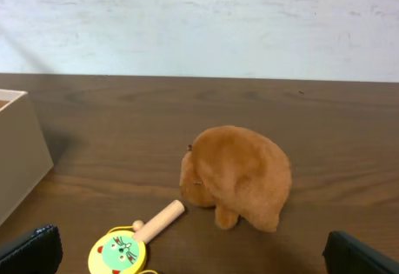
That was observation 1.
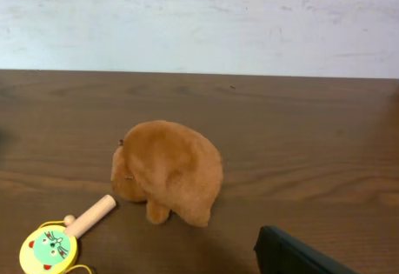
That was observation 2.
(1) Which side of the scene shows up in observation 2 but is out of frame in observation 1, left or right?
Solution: right
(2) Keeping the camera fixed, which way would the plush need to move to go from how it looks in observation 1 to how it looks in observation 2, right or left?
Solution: left
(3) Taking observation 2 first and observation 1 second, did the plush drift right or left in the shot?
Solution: right
